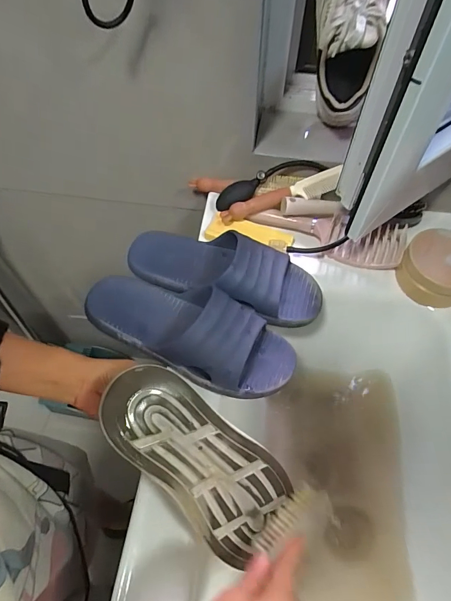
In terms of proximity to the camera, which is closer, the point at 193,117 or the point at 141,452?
the point at 141,452

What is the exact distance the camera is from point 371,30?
1.619 ft

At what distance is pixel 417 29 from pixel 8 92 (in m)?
0.66

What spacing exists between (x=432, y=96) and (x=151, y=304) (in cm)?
37.9

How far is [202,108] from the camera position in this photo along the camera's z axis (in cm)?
66.7

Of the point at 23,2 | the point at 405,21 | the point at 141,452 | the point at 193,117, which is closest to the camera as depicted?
the point at 141,452

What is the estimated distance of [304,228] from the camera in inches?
23.51

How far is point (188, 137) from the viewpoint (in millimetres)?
731

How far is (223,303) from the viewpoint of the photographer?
0.45 meters

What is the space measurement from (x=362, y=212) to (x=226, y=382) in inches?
10.61

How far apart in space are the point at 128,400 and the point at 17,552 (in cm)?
19.0

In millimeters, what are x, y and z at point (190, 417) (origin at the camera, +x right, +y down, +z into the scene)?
(-33, 113, 341)

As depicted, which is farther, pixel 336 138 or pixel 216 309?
pixel 336 138

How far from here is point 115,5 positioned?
0.45 metres

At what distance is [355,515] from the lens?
483mm

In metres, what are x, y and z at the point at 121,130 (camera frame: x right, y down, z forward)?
(-0.201, -0.322, 0.740)

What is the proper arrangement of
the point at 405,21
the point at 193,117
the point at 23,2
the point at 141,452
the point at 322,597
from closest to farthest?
the point at 141,452
the point at 405,21
the point at 322,597
the point at 23,2
the point at 193,117

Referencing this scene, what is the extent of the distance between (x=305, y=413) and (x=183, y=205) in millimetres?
449

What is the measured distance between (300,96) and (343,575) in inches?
29.09

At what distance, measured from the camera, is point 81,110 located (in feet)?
2.33

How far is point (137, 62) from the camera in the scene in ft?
1.96

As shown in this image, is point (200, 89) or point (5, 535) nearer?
point (5, 535)

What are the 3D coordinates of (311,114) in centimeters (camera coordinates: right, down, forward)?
(14.6, -31.3, 65.9)
